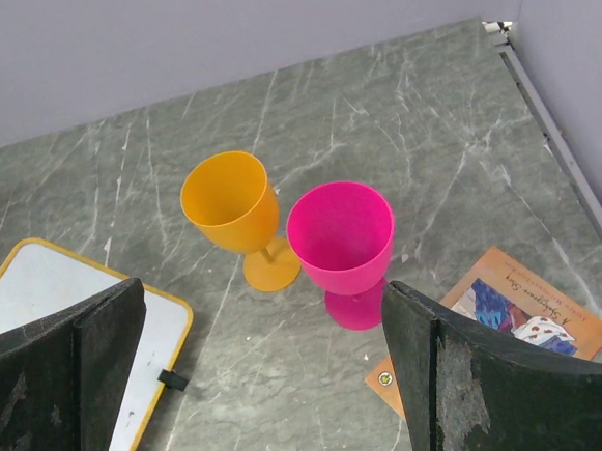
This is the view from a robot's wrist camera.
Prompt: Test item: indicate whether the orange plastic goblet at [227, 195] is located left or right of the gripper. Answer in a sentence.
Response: In this image, the orange plastic goblet at [227, 195] sits on the gripper's left.

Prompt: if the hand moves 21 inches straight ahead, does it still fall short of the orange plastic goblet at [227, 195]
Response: no

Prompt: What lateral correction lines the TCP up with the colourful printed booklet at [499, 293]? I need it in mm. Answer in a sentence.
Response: The left-right offset of the colourful printed booklet at [499, 293] with respect to the end effector is 228 millimetres to the right.

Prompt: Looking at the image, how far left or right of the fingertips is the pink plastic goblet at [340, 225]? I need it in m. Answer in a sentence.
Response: The left-right offset of the pink plastic goblet at [340, 225] with respect to the end effector is 0.059 metres to the right.

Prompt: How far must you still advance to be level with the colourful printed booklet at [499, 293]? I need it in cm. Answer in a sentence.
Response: Moving straight along its axis, the tool tip reaches the level of the colourful printed booklet at [499, 293] after 13.7 centimetres.

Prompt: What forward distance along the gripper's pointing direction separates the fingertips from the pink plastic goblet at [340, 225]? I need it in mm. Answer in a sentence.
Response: Along the tool axis, the pink plastic goblet at [340, 225] sits beyond the tool tip by 164 millimetres.

